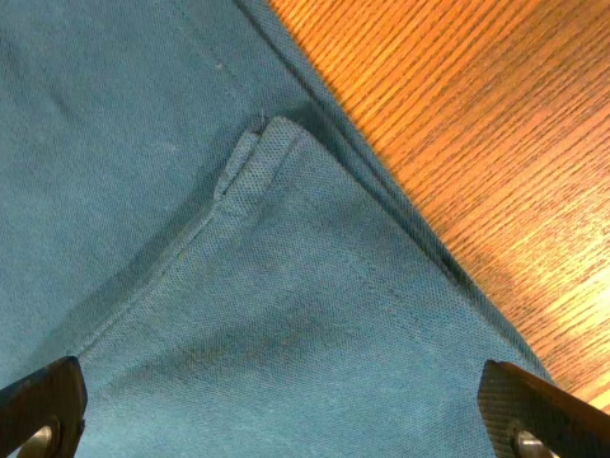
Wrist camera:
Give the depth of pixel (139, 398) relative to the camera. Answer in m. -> The camera is 0.179 m from pixel (139, 398).
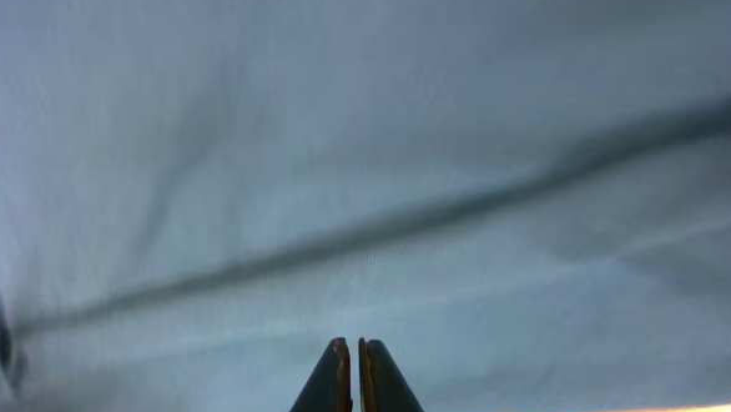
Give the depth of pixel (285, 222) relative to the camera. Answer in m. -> The camera is 0.202 m from pixel (285, 222).
